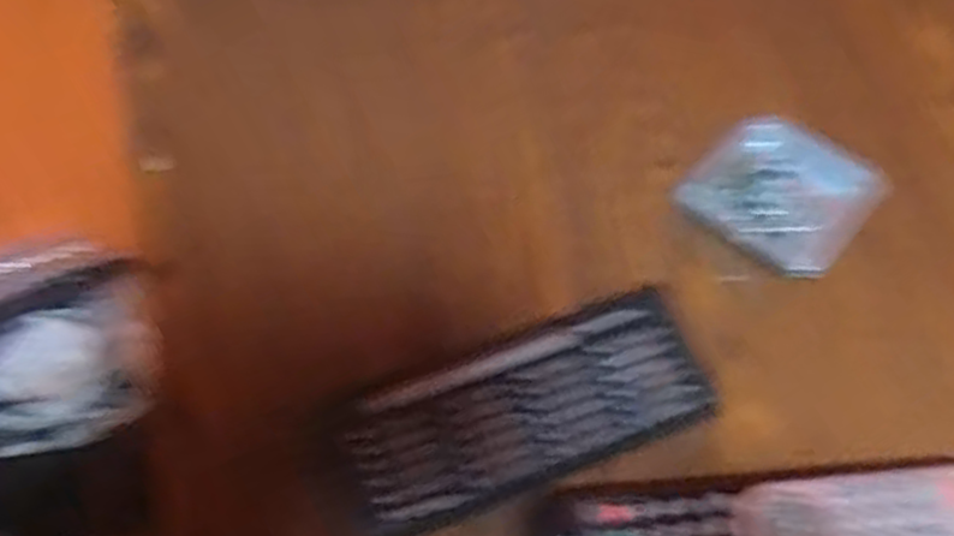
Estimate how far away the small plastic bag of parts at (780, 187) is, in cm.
43.2
